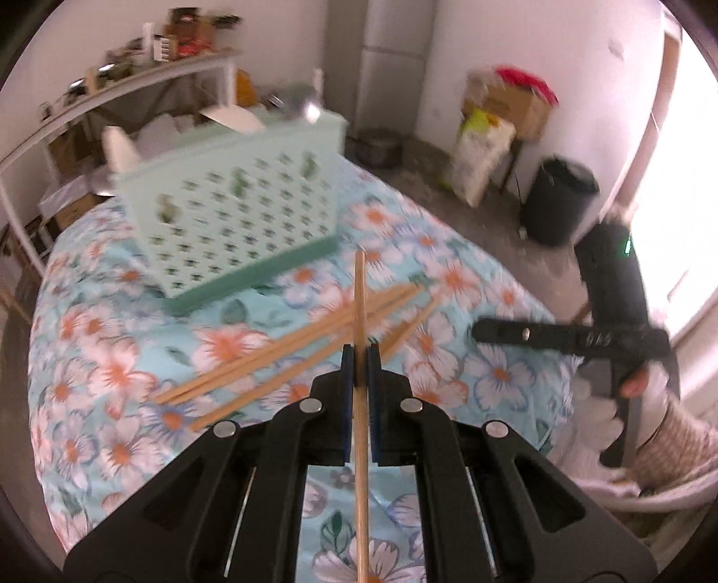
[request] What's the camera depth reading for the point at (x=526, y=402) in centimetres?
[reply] 19.4
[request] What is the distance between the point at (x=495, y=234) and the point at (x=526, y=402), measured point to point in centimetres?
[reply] 128.3
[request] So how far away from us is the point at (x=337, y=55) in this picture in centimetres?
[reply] 157.7
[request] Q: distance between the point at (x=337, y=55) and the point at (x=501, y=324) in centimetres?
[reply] 229.8
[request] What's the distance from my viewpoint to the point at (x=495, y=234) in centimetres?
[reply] 129.2
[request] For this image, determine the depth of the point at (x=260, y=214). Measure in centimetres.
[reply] 21.9
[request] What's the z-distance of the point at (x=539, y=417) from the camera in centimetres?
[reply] 18.6
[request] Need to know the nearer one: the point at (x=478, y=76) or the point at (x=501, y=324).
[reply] point at (x=501, y=324)
